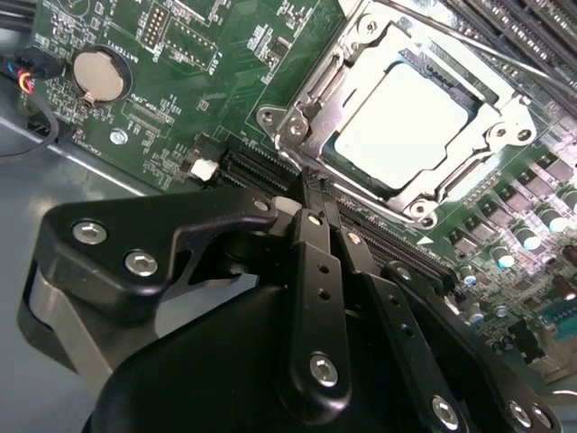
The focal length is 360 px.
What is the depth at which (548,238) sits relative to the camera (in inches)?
7.07

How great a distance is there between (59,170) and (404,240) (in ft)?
0.546

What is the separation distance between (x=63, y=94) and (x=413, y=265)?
187mm

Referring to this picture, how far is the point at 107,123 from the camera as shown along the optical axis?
0.525ft

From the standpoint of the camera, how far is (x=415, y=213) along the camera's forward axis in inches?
6.63

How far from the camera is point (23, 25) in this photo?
14.8 cm

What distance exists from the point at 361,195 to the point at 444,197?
0.125ft

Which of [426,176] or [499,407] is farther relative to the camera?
[426,176]

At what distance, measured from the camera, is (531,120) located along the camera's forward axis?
14.5cm

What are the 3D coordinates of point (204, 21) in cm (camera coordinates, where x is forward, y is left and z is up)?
(13.4, 3.1, 7.3)

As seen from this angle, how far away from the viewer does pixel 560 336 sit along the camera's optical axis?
20.5 centimetres

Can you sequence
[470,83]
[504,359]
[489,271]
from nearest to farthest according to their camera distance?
[470,83] → [489,271] → [504,359]

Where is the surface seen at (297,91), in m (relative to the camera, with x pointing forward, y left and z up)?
(0.146, -0.005, 0.050)

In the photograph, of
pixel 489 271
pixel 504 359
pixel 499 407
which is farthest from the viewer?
pixel 504 359

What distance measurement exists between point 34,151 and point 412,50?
152 millimetres

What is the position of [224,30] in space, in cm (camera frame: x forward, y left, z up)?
(13.6, 2.4, 7.1)

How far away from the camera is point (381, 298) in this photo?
0.091 meters

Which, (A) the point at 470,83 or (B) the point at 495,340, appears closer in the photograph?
(A) the point at 470,83

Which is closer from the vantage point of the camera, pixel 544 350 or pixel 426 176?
pixel 426 176

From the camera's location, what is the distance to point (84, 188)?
157 mm

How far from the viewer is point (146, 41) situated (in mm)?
140

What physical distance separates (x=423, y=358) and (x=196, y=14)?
0.447 feet

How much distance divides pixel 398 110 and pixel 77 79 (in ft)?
0.426
